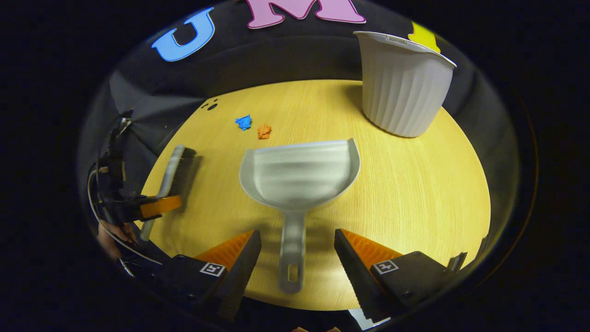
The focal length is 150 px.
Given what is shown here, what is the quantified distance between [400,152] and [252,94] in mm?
538

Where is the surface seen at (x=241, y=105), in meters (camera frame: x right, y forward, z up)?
(-0.191, 0.451, 0.258)

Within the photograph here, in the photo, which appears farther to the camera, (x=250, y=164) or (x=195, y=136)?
(x=195, y=136)

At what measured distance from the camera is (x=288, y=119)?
35.5cm

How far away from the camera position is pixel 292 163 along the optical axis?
266 millimetres

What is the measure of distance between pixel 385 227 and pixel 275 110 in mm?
406

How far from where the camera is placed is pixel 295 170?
0.844 feet

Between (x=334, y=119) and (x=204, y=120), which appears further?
(x=204, y=120)

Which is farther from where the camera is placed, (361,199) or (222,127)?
(222,127)

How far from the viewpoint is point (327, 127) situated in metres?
0.316

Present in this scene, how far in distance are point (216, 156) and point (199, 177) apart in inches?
2.85

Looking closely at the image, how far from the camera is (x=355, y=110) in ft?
1.115

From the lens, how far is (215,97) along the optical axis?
0.572 m

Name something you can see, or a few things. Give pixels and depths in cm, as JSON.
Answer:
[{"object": "blue paper wad", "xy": [243, 122], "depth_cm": 35.2}, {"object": "grey dustpan", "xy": [297, 173], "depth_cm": 25.5}, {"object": "white ribbed garbage bin", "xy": [403, 87], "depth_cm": 16.0}, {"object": "orange wad", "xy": [263, 131], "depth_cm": 31.7}, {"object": "broom", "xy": [173, 173], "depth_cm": 20.9}]

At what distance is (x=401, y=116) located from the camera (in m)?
0.213

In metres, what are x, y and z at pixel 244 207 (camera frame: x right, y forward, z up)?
(-0.089, 0.239, -0.075)

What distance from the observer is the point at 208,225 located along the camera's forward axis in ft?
0.742

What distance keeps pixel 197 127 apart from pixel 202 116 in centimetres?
8.0
